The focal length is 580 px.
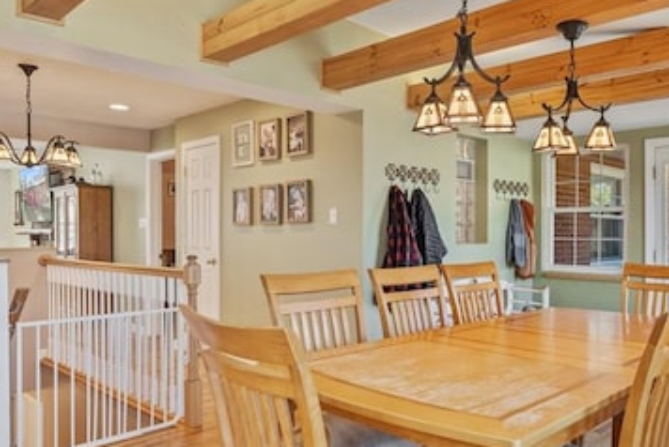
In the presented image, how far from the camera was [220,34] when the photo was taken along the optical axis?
9.92ft

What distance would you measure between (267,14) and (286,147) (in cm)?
196

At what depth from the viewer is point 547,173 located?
5485 millimetres

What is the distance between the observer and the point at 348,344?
2.45 m

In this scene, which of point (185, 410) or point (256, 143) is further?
point (256, 143)

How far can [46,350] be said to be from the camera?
17.9ft

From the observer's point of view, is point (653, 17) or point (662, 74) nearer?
point (653, 17)

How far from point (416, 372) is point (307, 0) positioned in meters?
1.67

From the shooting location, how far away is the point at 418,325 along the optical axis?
2.69m

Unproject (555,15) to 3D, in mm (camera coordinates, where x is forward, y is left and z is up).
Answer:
(2530, -1008, 948)

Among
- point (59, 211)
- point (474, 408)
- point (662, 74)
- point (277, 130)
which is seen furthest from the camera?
point (59, 211)

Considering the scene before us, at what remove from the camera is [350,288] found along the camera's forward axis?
2.51 m

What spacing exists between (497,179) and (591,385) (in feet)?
12.3

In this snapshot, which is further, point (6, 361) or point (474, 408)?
point (6, 361)

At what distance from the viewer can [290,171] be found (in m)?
4.65

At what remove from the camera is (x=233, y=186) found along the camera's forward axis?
5392 mm

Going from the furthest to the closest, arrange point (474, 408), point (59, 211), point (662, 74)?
point (59, 211) > point (662, 74) > point (474, 408)

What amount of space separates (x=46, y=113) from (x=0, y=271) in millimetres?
3732

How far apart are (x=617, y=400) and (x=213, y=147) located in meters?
4.80

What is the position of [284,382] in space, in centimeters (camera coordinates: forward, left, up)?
(118, 9, -32)

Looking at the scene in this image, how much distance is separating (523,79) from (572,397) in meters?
2.46

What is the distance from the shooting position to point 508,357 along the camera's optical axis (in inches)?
75.9

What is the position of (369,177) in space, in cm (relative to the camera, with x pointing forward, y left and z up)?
(394, -25, 31)
